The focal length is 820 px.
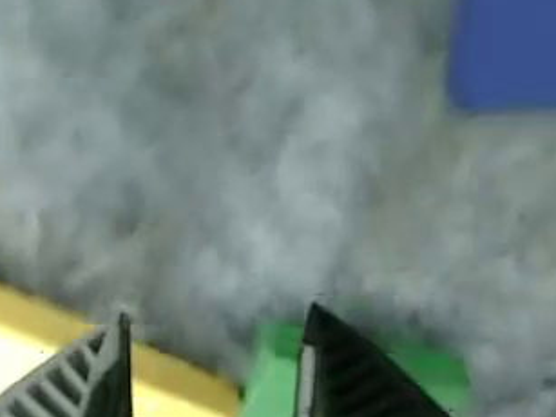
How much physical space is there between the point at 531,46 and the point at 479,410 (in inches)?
3.10

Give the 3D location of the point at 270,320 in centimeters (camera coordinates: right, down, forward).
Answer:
(-0.1, 1.9, 13.7)

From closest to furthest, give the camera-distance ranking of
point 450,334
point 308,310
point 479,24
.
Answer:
point 479,24 → point 308,310 → point 450,334

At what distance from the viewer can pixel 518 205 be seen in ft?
0.428

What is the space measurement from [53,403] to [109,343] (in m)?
0.013

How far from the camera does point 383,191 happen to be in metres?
0.125

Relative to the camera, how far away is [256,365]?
13.9 centimetres

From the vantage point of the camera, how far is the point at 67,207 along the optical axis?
0.119 meters

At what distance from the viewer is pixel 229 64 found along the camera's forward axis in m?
0.109

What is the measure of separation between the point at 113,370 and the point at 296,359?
35mm

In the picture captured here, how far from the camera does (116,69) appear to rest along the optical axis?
0.107 metres

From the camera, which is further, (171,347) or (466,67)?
(171,347)

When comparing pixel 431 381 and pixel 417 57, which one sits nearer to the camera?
pixel 417 57

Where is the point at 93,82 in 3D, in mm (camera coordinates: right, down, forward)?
(-25, -17, 108)

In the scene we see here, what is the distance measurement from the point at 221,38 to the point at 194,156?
0.018 m

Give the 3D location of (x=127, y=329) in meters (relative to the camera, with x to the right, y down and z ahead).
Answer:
(-0.022, 0.018, 0.118)

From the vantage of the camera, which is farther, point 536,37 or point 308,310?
point 308,310

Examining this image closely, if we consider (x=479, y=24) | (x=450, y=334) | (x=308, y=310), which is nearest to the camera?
(x=479, y=24)

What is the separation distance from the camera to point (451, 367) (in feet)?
0.460

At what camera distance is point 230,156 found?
0.386 ft

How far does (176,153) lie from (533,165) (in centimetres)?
5.3

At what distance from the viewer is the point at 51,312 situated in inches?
4.97
